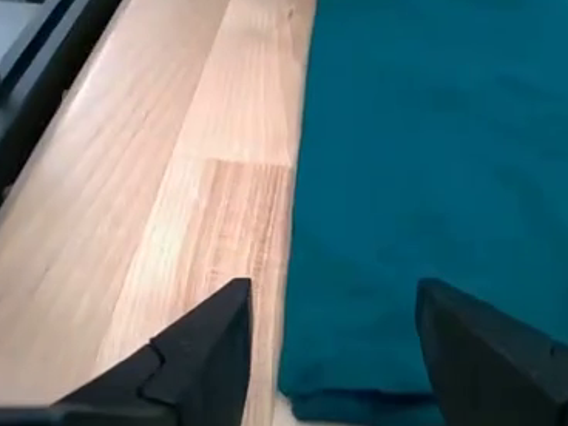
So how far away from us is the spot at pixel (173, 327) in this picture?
7.9 centimetres
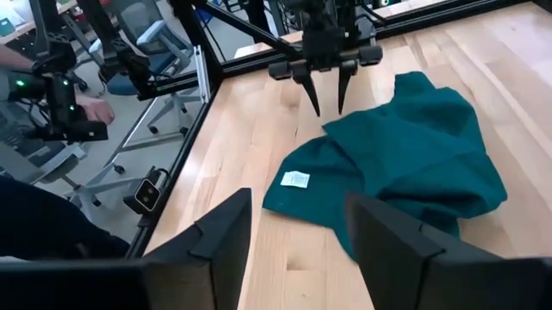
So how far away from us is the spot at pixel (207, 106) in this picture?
69.0 centimetres
